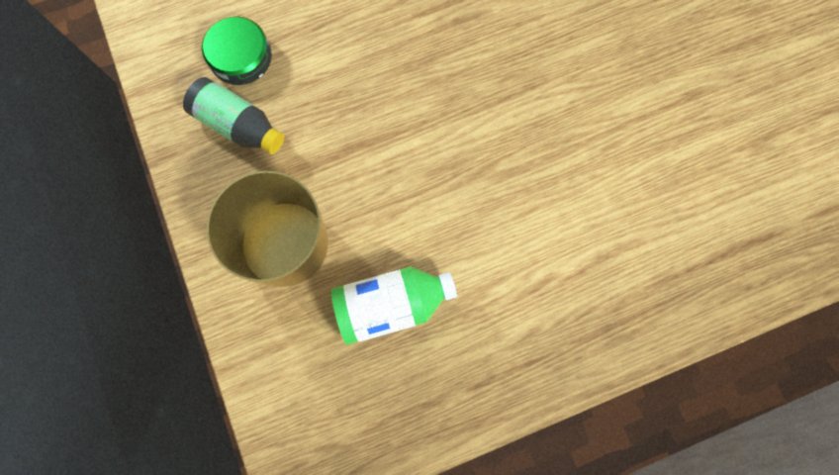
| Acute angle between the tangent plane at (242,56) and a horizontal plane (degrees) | 0 |
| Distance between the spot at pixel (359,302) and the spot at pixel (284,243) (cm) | 14.5 |
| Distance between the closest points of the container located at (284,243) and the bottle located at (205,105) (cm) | 5.5 |
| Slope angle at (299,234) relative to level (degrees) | 0 |
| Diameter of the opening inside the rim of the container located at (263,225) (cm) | 11.9 |
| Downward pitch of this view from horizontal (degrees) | 78 |
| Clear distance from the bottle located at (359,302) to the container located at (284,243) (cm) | 3.3 |
